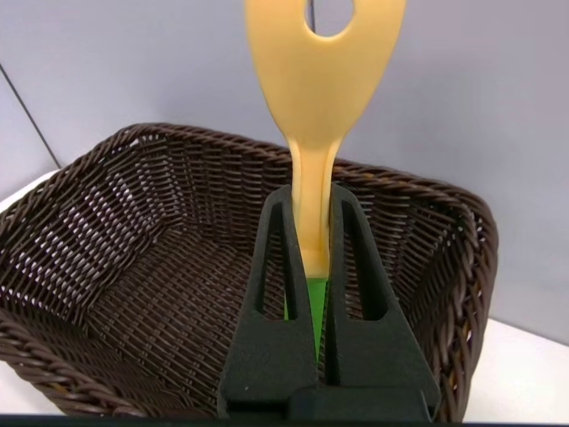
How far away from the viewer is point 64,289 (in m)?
0.291

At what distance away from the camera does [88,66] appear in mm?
348

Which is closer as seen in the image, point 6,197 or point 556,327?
point 556,327

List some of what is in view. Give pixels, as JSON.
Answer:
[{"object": "pasta spoon", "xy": [317, 101]}]

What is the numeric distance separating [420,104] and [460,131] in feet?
0.085

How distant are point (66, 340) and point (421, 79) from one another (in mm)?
260

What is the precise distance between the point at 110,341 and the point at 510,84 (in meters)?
0.302

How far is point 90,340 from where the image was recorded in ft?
0.913

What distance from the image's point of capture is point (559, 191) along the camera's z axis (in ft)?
0.661

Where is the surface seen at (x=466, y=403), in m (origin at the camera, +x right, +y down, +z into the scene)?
(0.069, 0.072, 0.147)

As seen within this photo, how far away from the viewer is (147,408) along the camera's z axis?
161 mm

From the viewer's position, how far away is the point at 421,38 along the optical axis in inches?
7.51

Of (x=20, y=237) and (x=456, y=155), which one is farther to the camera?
(x=20, y=237)

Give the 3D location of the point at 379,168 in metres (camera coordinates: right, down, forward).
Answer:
(0.060, -0.029, 0.245)

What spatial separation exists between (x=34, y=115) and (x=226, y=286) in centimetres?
35.4

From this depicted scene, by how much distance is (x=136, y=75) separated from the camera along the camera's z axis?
0.322 m

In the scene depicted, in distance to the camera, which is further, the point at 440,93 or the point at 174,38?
the point at 174,38

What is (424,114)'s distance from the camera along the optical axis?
214mm
